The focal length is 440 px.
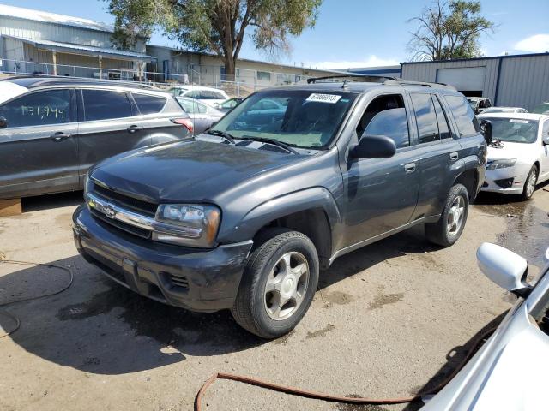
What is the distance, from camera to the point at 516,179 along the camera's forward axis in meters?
8.10

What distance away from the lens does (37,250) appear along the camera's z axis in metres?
4.73

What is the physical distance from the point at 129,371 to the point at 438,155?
3.60m

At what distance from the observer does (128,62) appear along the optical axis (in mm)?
36656

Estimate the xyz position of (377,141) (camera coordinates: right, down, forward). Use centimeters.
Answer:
(80, -50, 345)

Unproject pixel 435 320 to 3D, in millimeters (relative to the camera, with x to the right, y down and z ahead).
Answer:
(1338, 960, 3688)

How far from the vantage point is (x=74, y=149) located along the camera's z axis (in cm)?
612

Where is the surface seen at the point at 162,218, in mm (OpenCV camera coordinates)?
(-714, 85, 2828)

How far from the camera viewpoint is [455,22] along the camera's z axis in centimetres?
4406

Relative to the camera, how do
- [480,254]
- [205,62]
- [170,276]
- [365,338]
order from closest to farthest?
[480,254] < [170,276] < [365,338] < [205,62]

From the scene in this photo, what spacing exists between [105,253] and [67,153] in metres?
3.58

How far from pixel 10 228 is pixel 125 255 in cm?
336

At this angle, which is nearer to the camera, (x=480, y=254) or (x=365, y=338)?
(x=480, y=254)

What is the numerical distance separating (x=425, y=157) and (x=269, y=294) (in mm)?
2287

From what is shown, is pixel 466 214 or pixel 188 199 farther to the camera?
pixel 466 214

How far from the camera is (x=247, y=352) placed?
10.2 ft

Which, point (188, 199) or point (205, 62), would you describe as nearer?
point (188, 199)

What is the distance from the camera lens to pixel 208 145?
12.8 feet

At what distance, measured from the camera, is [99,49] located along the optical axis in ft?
114

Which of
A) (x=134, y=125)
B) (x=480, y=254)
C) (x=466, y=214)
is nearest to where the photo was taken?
(x=480, y=254)

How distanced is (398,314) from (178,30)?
110ft

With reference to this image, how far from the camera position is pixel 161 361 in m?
2.96

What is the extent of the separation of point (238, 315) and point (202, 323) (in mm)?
572
